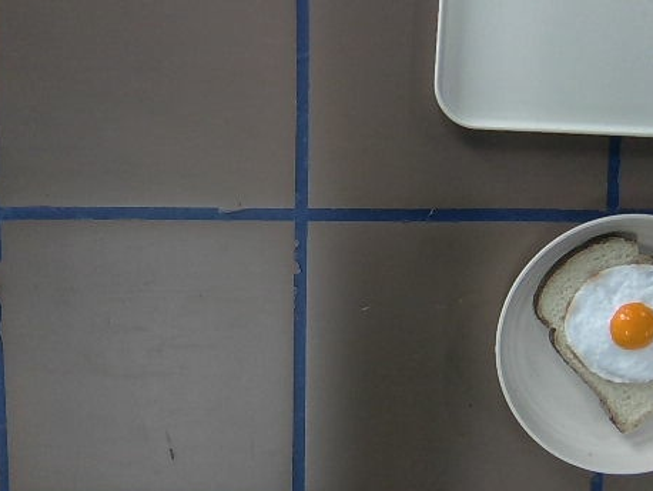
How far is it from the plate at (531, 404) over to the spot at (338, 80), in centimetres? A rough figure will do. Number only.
29
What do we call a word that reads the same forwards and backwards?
It is called a palindrome.
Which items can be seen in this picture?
There is a white tray, a round pale plate, a slice of bread, a fried egg and blue tape.
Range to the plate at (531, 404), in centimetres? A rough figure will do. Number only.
51
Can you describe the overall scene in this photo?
The camera looks down on a brownish-grey surface divided into sections by strips of blue tape. At the right, partly cut off by the edge of the view, are a round dish of food and a pale tray with rounded corners. Much of the left side is empty.
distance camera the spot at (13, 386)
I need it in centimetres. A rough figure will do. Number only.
52
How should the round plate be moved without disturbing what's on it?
Keep it level and move slowly.
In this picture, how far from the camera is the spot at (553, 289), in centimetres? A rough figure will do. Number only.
51
